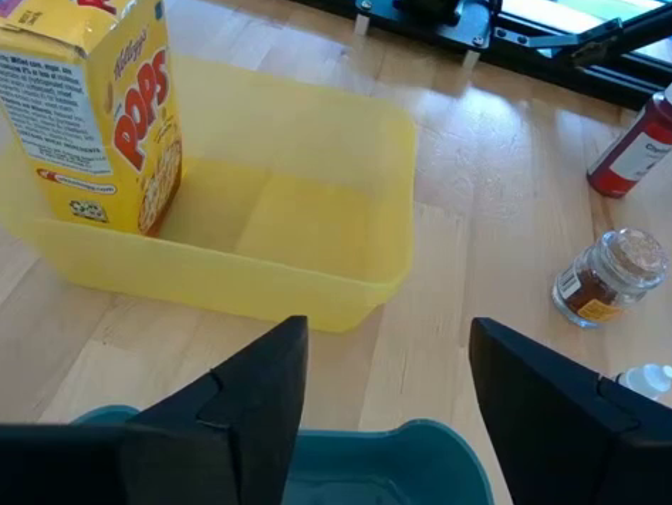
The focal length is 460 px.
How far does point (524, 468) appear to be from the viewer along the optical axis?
79 mm

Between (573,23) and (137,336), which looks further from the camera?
(573,23)

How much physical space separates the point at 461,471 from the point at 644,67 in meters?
0.471

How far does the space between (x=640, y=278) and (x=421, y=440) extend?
6.19 inches

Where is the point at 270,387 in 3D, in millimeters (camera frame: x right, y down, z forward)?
(-10, 21, 73)

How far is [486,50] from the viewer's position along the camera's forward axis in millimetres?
410

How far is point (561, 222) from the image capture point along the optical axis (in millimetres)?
334

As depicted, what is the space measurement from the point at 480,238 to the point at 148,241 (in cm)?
21.3

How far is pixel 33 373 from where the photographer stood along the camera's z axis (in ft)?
0.706

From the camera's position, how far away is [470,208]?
32.6cm

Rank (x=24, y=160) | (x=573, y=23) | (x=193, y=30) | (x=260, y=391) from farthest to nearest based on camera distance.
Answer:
(x=573, y=23)
(x=193, y=30)
(x=24, y=160)
(x=260, y=391)

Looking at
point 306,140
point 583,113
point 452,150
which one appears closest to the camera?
point 306,140

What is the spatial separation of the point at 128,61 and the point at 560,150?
336 millimetres

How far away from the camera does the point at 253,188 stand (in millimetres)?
300

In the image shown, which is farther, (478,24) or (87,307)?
(478,24)

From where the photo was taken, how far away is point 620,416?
0.061 m

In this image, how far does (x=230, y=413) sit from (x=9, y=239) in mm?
252

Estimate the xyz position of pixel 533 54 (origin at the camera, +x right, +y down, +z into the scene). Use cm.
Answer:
(18.4, -18.4, 42.4)

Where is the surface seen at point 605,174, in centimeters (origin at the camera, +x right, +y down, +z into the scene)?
(20.9, -6.0, 34.9)

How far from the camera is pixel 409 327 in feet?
0.863

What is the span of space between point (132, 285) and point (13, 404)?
0.072 m

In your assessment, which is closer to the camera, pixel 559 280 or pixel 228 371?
pixel 228 371

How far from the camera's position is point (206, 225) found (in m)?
0.278
